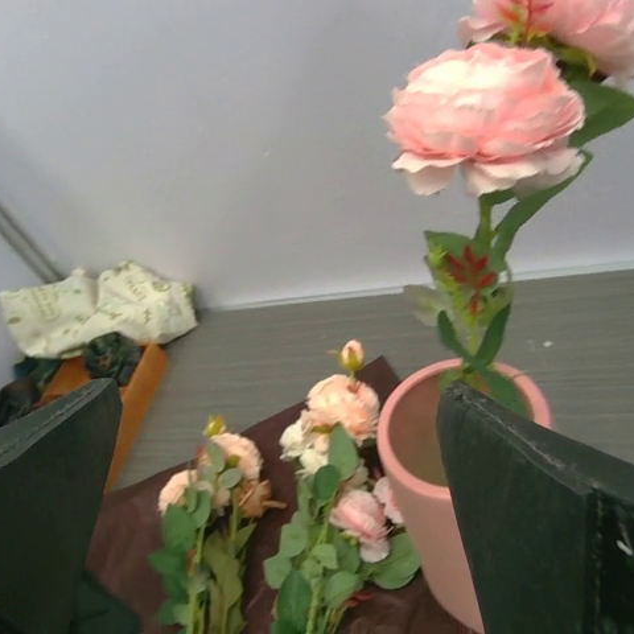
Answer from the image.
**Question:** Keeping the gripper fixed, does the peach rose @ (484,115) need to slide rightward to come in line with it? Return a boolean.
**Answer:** False

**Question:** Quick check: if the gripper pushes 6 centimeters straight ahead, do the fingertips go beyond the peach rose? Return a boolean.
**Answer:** False

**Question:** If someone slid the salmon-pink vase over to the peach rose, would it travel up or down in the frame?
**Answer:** up

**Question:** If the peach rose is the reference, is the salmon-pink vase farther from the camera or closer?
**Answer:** farther

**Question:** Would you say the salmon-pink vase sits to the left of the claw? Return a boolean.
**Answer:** False

